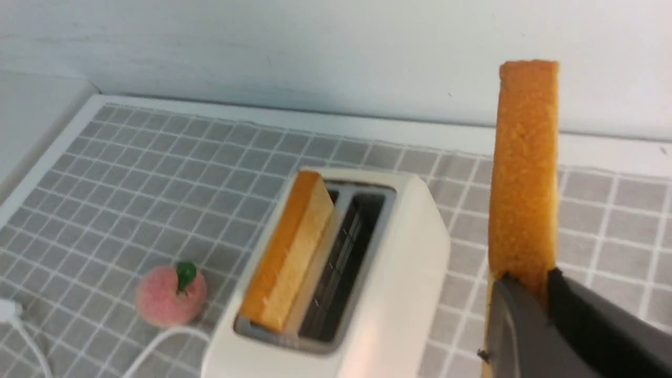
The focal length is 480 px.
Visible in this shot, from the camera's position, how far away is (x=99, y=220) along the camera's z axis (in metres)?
0.734

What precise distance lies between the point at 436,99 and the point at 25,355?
63.6 cm

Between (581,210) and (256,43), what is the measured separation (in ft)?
1.395

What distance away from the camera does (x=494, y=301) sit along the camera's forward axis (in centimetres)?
10.8

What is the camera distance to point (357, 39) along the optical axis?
0.529m

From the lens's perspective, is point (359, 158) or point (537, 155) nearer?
point (537, 155)

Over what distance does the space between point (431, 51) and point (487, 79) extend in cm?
6.9

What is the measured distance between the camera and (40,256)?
73.6 centimetres

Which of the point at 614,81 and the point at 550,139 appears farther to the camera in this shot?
the point at 614,81

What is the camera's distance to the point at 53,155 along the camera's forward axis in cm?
87.5

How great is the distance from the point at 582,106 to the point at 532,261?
18.16 inches

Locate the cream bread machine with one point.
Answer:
(399, 262)

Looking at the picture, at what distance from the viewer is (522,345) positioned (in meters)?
0.085

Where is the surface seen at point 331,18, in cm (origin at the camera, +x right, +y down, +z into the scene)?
(-1.6, -19.3, 51.4)

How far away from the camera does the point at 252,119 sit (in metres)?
0.744

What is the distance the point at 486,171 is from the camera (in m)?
0.551

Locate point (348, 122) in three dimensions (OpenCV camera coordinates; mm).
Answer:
(3, -106, 670)

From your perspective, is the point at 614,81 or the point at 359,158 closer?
the point at 614,81
